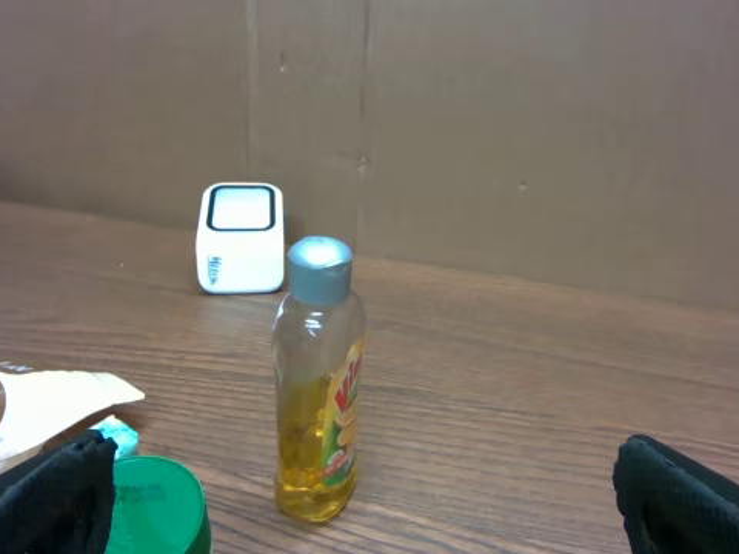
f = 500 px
- Work out whether the bottle @ (317,330) or the green-lidded jar @ (160,523) is the more distant one.
- The bottle
- Quick one: is the bottle @ (317,330) under 0.94 inches wide?
- No
- Jaw opening for the white barcode scanner @ (239,225)? Answer in inches.
- 3.4 inches
